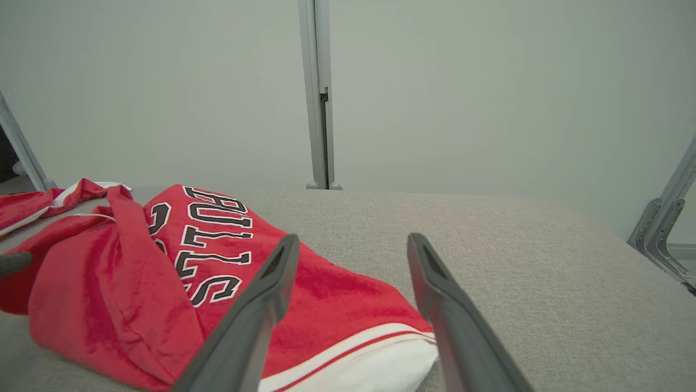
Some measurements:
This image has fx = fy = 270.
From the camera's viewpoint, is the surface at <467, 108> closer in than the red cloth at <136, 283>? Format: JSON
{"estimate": false}
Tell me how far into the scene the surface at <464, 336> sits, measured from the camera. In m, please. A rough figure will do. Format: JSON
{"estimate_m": 0.06}
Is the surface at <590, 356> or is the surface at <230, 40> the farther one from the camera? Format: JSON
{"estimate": "surface at <230, 40>"}
